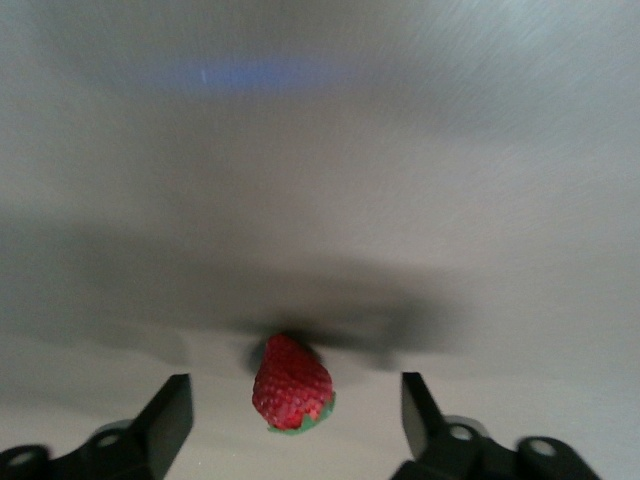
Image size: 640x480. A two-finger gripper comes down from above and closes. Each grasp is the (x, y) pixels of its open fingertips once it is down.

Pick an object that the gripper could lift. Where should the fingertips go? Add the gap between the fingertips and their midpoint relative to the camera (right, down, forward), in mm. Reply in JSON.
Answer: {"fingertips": [[210, 342], [376, 401]], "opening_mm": 78, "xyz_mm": [-11, 56, 165]}

